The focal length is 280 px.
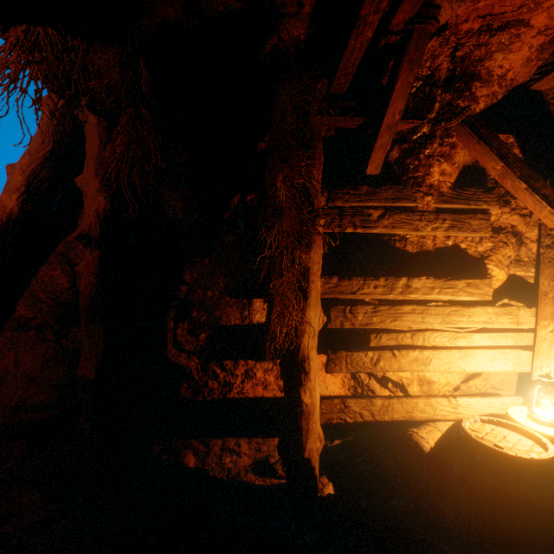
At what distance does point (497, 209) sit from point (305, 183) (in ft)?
7.44

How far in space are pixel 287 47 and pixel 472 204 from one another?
242cm

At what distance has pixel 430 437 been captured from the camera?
9.36 ft

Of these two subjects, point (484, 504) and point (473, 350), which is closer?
point (484, 504)

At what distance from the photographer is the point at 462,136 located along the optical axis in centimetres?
263

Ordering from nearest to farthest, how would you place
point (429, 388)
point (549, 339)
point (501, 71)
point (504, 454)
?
1. point (504, 454)
2. point (501, 71)
3. point (549, 339)
4. point (429, 388)

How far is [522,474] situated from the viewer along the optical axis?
6.48ft

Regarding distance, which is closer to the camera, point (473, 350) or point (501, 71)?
point (501, 71)

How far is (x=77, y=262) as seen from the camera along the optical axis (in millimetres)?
2943

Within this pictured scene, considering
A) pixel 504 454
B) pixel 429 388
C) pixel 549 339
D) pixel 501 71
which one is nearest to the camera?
pixel 504 454

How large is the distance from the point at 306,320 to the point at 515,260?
2705 millimetres

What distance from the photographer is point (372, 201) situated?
294 cm

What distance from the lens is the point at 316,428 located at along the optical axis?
269 centimetres

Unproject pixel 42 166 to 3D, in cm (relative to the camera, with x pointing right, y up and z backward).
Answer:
(-230, 108, -272)

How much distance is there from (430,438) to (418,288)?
154 centimetres

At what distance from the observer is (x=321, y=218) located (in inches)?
99.8

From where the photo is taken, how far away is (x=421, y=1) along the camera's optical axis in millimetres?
1894

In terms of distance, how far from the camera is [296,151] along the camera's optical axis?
2.30 meters

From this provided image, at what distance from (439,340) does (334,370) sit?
120cm

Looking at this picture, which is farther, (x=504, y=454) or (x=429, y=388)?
(x=429, y=388)

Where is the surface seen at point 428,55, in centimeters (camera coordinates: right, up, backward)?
(129, 188, -236)

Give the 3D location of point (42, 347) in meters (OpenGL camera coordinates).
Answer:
(-2.44, -0.73, -2.88)

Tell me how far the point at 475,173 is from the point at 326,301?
2183mm
